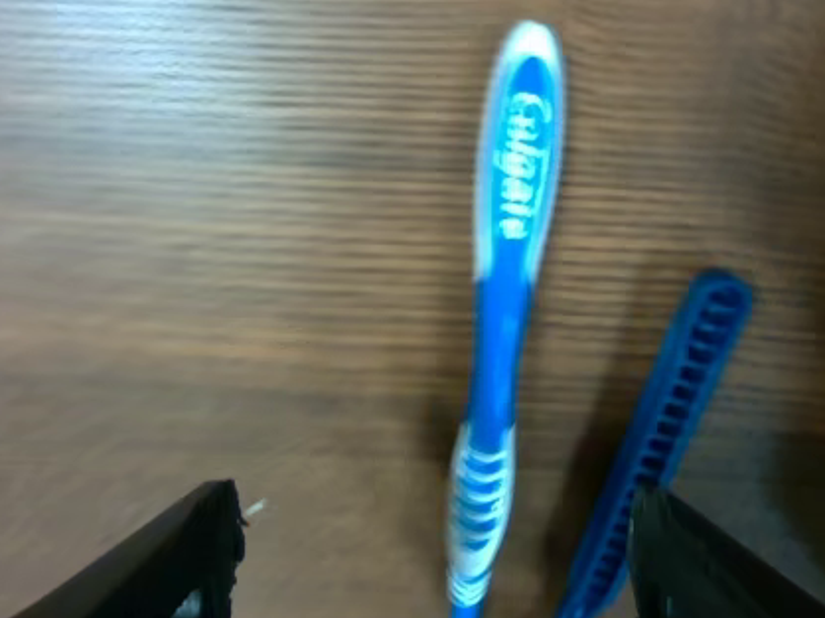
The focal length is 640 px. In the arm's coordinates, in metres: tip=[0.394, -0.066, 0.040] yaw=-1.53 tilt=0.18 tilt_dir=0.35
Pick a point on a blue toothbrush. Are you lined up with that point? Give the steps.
Blue toothbrush: pixel (705, 326)
Where the gripper would land: (447, 367)
Error right in the picture: about 0.054 m
Error up in the picture: about 0.013 m
Picture right, in the arm's axes = (cos(yaw), sin(yaw)) = (cos(-1.53), sin(-1.53)) = (0.041, -0.999)
Picture up, in the arm's axes = (-sin(yaw), cos(yaw)) = (0.999, 0.041)
Move = error right * picture right + error up * picture up = 0.054 * (0.041, -0.999) + 0.013 * (0.999, 0.041) = (0.015, -0.053) m
Target = tip + move = (0.394, -0.066) + (0.015, -0.053) = (0.409, -0.119) m
Length of the move = sqrt(0.015^2 + (-0.053)^2) = 0.055 m
Lined up (within 0.02 m)? 0.055 >= 0.02, so no
